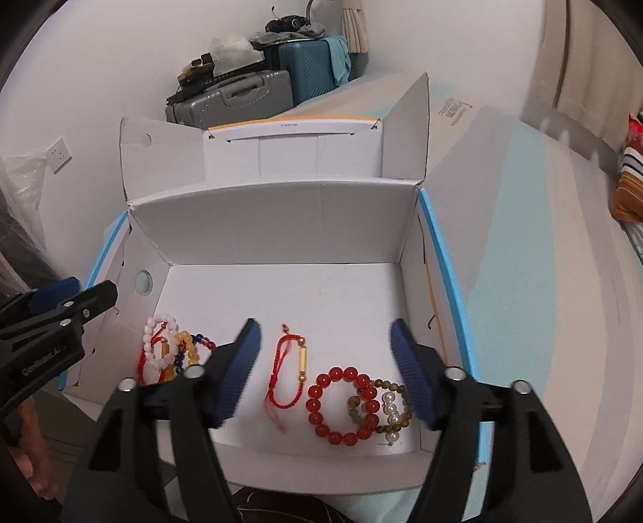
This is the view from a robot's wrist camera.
Prompt: Going by depth from the camera, is the surface at (492, 159) the nearer one relative to the surface at (372, 87)?
Response: Yep.

Prompt: From the surface at (492, 159), how far is the surface at (226, 212)? No need to be exact.
Response: 66 centimetres.

Prompt: How far is it from the surface at (290, 349) over to the surface at (372, 87)? No need to be exact.
Response: 98 centimetres.

Prompt: What's the distance to the surface at (226, 212) from the camera position? No need to be exact.
Response: 24 centimetres.

